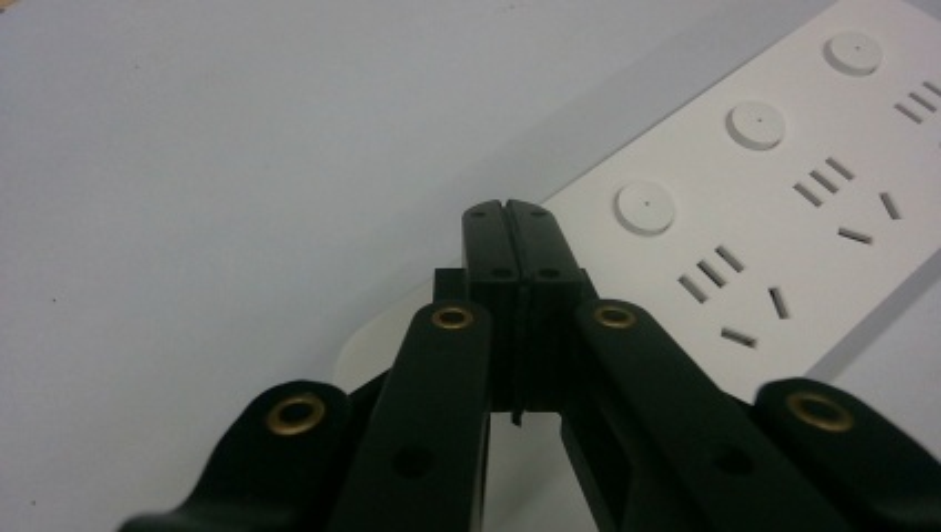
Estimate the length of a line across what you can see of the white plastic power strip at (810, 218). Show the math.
Actual size ≈ 7.0 cm
Endpoints: (719, 85), (873, 309)
Apparent size = √((873 − 719)² + (309 − 85)²) = 272 px
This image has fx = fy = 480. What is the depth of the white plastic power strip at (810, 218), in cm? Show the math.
Depth = focal length × actual size / apparent size = 480 × 7.0 / 272 = 12.4 cm
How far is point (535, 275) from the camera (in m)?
0.08
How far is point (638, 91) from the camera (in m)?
0.17
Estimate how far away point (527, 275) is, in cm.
8.4
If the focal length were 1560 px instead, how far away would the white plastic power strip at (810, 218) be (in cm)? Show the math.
Depth = focal length × actual size / apparent size = 1560 × 7.0 / 272 = 40.1 cm
